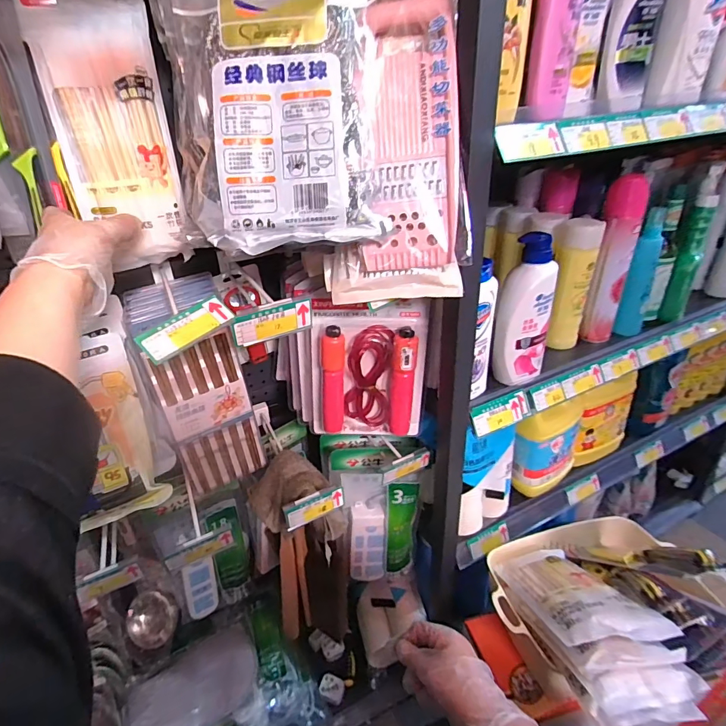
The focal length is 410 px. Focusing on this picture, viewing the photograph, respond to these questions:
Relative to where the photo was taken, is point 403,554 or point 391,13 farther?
point 403,554

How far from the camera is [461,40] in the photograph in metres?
0.37

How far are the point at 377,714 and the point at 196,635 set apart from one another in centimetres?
41.4

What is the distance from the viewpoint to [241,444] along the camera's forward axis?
23.98 inches

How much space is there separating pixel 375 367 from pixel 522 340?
0.22 metres

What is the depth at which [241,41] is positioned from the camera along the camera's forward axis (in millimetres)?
313

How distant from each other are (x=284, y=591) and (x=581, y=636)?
48.9 cm

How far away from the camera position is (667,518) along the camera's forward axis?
121.8cm

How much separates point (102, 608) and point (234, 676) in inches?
10.47

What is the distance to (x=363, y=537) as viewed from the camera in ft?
2.59

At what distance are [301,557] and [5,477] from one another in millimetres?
615

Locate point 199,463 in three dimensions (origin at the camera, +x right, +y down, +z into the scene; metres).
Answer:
(-0.240, 0.146, 0.583)

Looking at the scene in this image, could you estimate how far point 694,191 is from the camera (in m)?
0.76

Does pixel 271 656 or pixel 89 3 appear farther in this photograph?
pixel 271 656

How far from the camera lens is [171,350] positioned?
0.36m

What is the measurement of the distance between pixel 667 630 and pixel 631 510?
0.76 meters

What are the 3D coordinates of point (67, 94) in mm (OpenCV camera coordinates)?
(-297, -269, 375)

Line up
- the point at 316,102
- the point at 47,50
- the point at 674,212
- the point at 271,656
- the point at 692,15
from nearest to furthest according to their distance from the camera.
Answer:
the point at 316,102, the point at 47,50, the point at 692,15, the point at 674,212, the point at 271,656

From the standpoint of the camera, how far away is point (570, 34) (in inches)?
17.86

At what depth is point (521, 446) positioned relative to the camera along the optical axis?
772mm

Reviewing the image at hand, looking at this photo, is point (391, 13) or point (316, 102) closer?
point (316, 102)

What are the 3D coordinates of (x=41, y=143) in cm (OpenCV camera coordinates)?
(-33.6, -22.9, 39.0)

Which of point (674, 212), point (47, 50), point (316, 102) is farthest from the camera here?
point (674, 212)
